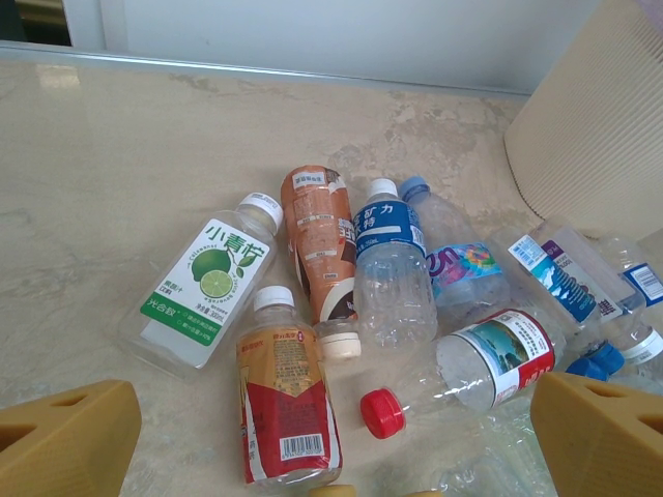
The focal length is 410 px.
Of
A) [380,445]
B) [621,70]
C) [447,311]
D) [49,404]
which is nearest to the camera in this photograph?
[49,404]

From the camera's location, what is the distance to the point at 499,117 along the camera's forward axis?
631 mm

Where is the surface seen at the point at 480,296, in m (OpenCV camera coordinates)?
(0.133, 0.044, 0.351)

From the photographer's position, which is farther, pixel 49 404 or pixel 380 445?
pixel 380 445

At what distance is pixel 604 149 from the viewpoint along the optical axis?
1.426ft

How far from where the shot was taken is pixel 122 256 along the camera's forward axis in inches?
12.70

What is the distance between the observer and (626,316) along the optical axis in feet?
1.23

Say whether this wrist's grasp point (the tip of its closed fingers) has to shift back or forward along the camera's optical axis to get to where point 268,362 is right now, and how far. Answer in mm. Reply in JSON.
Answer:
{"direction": "forward", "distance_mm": 161}

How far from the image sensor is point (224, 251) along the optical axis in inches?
12.00

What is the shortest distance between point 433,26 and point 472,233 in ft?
1.36

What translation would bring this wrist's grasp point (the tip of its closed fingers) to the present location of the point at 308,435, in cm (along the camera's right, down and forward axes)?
(-1.2, 7.5, 13.8)

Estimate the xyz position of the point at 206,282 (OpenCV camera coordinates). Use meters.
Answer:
(-0.086, 0.026, 0.288)

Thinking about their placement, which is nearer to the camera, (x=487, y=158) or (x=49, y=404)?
(x=49, y=404)

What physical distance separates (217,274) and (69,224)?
13.8 centimetres

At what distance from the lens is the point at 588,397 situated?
7.5cm

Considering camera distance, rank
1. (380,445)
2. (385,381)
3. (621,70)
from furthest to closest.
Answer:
(621,70) > (385,381) > (380,445)

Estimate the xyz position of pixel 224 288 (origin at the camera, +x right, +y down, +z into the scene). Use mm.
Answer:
(-74, 30, 288)

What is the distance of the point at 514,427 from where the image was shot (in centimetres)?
32.6

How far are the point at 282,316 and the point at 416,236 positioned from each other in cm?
13.5

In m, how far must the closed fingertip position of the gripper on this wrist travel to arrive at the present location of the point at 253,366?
0.18

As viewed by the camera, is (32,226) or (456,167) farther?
(456,167)

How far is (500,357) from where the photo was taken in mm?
299

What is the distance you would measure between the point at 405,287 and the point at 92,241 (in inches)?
9.91

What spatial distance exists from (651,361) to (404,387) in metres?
0.26

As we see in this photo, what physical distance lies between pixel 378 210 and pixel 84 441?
0.988 feet

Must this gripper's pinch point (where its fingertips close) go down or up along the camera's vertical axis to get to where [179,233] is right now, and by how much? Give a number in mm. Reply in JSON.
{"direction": "up", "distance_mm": 45}

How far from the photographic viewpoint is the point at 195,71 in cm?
47.6
